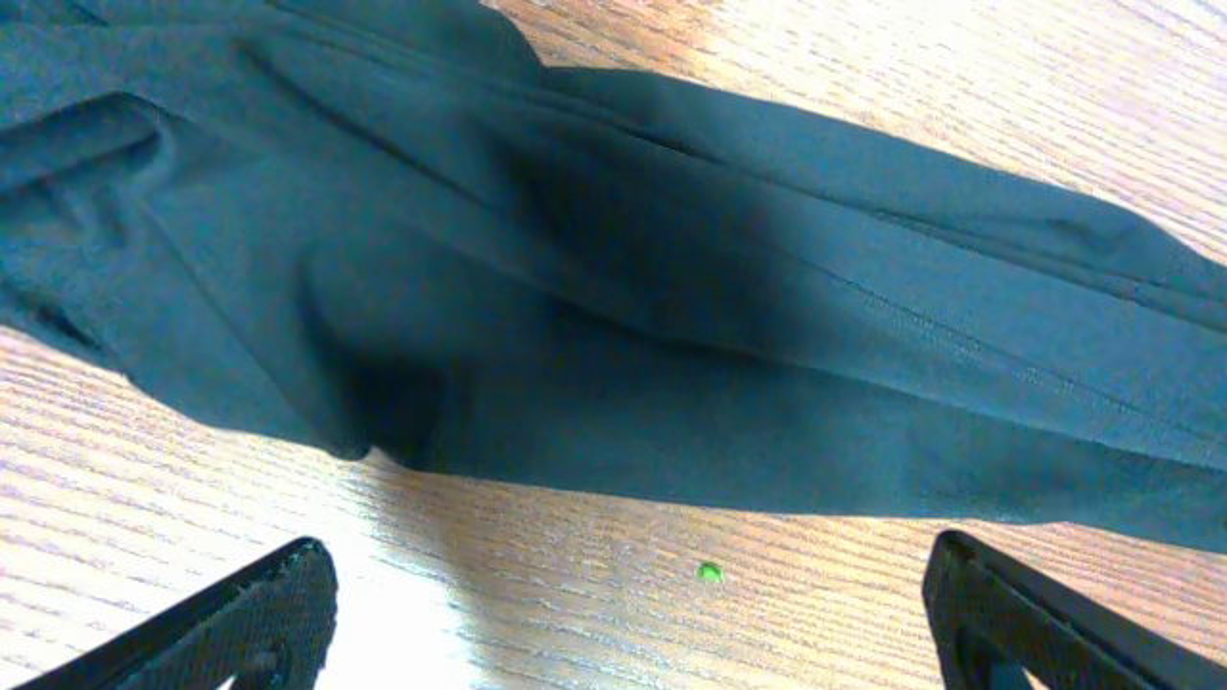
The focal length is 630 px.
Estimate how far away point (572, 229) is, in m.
0.210
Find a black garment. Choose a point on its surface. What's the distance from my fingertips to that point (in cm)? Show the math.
Where the fingertips would meet: pixel (612, 566), depth ≈ 9.5 cm
Black garment: pixel (624, 284), depth ≈ 21.1 cm
Ahead = object depth - fingertip depth = 21.1 - 9.5 = 11.6 cm
Right of the fingertips ≈ 0.3 cm
Down from the fingertips ≈ -5.4 cm
Distance = sqrt(ahead^2 + right^2 + down^2) = sqrt(11.6^2 + 0.3^2 + (-5.4)^2) = 12.8 cm
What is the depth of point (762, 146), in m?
0.228
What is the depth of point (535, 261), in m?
0.205
